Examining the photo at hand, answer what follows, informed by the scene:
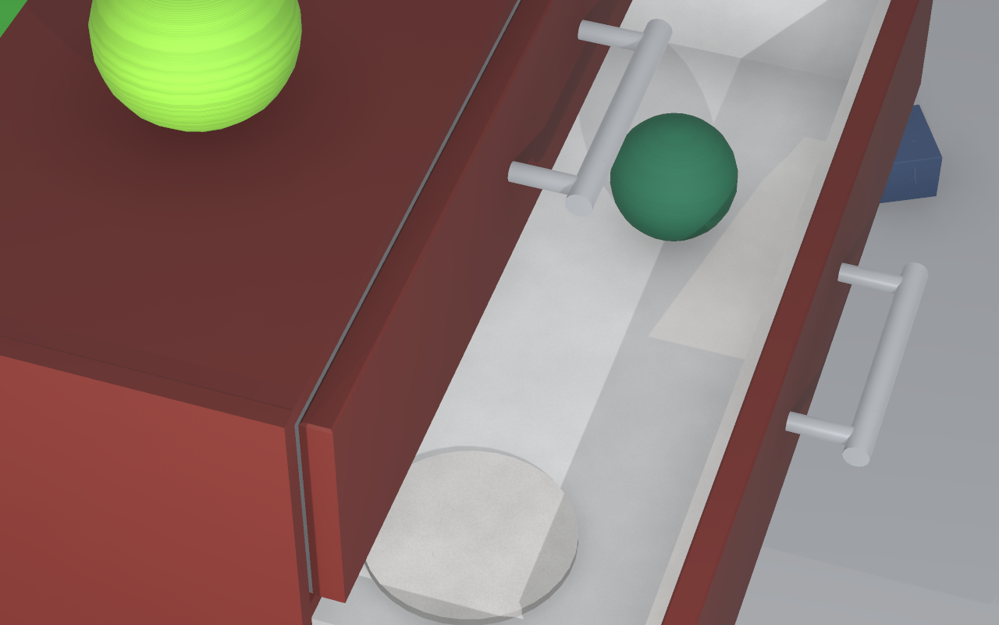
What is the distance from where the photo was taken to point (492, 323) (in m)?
1.142

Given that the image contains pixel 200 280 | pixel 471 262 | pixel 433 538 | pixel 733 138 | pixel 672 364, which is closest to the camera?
pixel 200 280

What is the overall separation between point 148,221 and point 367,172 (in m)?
0.078

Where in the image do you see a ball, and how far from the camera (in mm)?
[674, 176], 1137 mm

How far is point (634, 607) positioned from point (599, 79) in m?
0.318

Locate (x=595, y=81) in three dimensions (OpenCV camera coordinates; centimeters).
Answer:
(4.6, -11.0, 125.4)

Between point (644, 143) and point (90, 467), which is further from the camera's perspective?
point (644, 143)

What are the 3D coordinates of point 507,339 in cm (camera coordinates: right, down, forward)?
(0.4, 1.2, 113.5)

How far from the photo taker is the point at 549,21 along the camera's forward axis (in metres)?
1.000

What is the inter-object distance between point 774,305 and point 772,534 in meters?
0.186

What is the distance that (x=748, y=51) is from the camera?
4.139 ft

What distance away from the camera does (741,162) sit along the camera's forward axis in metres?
1.214

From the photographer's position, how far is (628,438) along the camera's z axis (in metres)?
1.095

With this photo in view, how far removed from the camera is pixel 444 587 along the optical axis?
1.036m

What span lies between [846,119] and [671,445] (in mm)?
162

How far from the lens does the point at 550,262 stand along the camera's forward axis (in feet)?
3.833

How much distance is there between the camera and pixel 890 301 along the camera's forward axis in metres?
1.307

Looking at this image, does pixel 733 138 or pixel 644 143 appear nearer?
pixel 644 143
